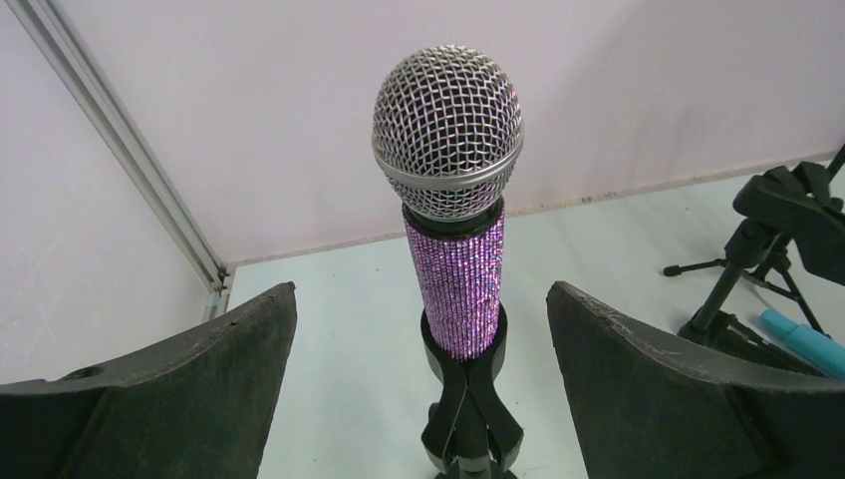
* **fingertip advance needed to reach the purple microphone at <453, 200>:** 1.8 centimeters
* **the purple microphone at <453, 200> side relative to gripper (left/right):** right
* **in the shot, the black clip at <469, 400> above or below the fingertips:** below
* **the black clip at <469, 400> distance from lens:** 21.6 centimeters
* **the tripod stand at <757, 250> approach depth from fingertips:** 10.6 centimeters
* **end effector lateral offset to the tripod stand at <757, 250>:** 23.7 centimeters right
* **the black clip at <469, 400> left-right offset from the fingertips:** 2.4 centimeters right
